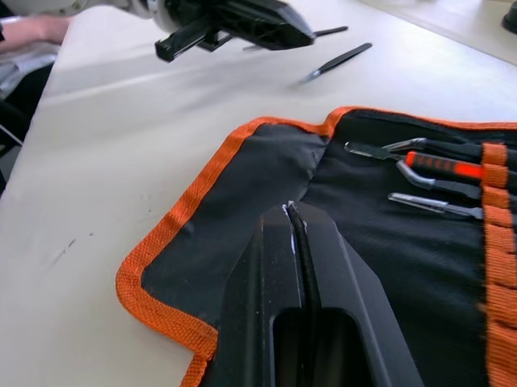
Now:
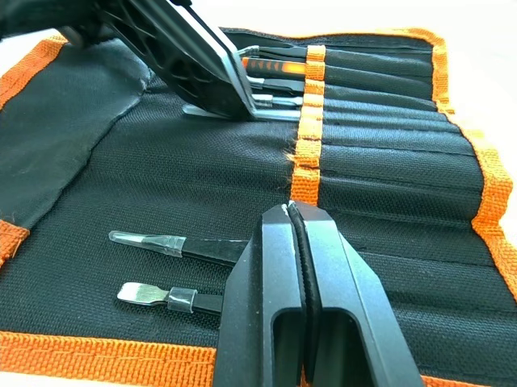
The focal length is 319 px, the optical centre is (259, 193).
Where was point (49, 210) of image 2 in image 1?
hidden
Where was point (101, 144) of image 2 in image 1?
hidden
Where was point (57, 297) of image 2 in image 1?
out of view
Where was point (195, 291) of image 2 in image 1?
out of view
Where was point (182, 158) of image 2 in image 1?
hidden
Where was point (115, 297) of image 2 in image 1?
out of view
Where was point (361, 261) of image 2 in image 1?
on the gripper
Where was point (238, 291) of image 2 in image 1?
on the gripper
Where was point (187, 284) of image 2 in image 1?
out of view
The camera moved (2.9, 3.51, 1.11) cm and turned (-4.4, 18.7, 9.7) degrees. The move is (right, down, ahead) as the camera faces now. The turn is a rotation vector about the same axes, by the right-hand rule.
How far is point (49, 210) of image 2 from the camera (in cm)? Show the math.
Same point in image 1: hidden, so can't triangulate
Depth by eye ≈ 11.7 cm
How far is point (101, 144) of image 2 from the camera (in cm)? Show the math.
Same point in image 1: hidden, so can't triangulate
Depth by eye ≈ 13.6 cm
